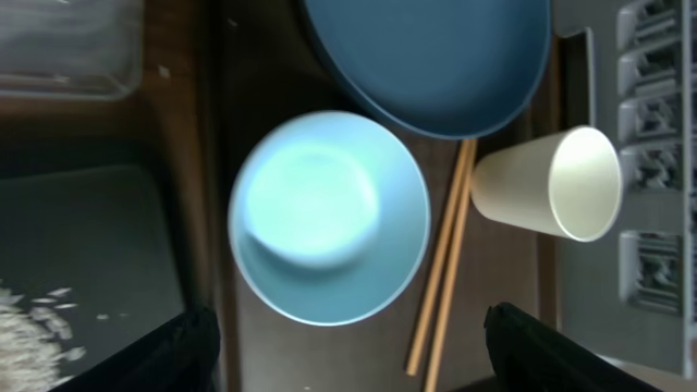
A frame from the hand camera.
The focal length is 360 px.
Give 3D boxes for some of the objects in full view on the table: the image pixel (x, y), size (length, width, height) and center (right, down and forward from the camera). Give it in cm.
light blue bowl: [329, 217], [11.7, 11.5, 4.4], [-1.3, 1.4, 22.2] cm

